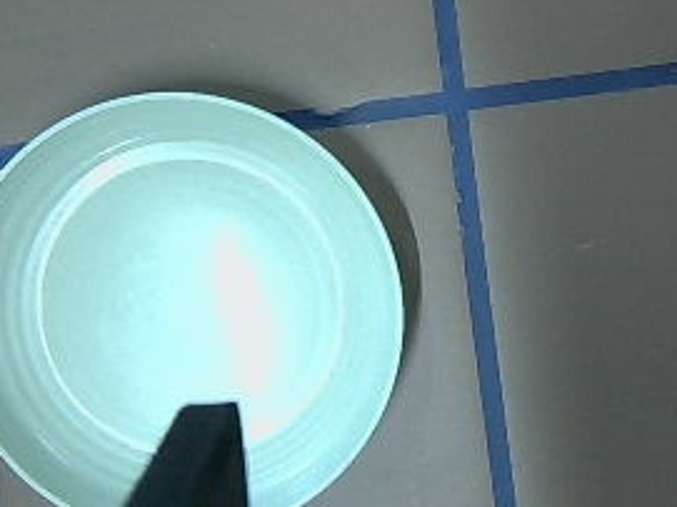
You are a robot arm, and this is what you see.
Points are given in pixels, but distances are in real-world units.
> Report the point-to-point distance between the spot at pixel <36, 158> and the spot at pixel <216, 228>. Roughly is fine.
Approximately 8 centimeters.
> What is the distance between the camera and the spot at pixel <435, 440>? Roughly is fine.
Approximately 55 centimeters.
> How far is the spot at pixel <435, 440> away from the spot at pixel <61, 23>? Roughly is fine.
Approximately 25 centimeters.
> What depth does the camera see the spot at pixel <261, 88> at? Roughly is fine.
Approximately 53 centimeters.
